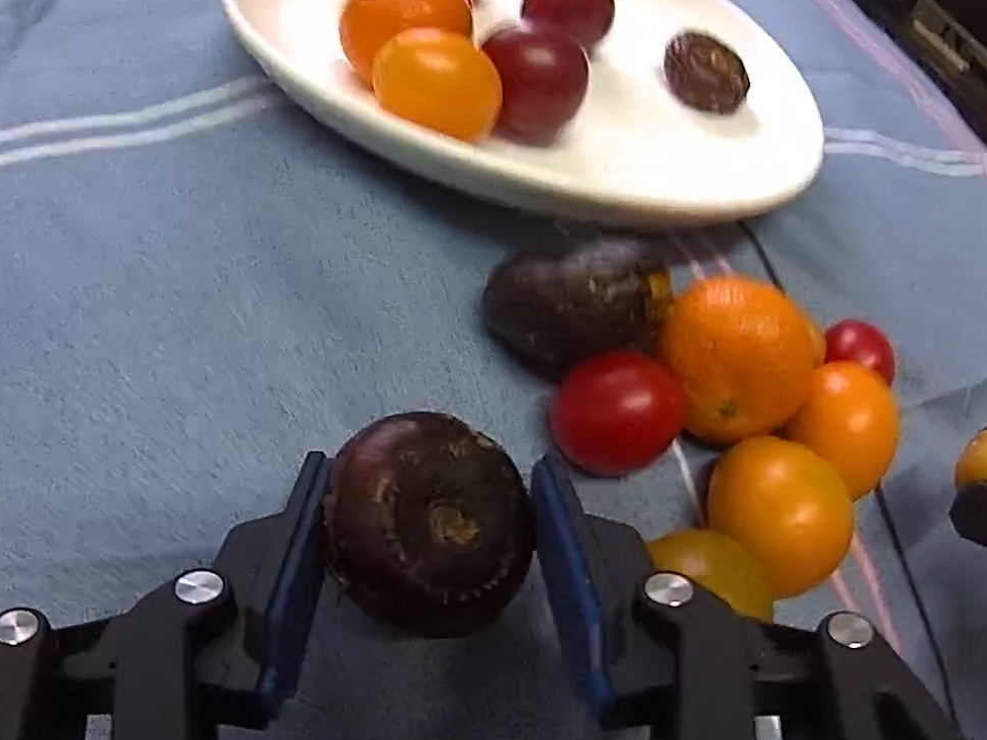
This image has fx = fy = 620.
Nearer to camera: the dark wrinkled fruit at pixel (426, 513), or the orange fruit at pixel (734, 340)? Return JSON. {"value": "dark wrinkled fruit"}
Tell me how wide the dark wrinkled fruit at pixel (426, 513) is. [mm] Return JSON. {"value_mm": 37}
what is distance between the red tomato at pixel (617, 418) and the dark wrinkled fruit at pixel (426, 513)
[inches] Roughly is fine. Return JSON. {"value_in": 2}
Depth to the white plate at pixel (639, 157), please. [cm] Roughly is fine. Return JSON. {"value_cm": 21}
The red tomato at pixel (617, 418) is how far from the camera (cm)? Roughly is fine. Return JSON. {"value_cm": 13}
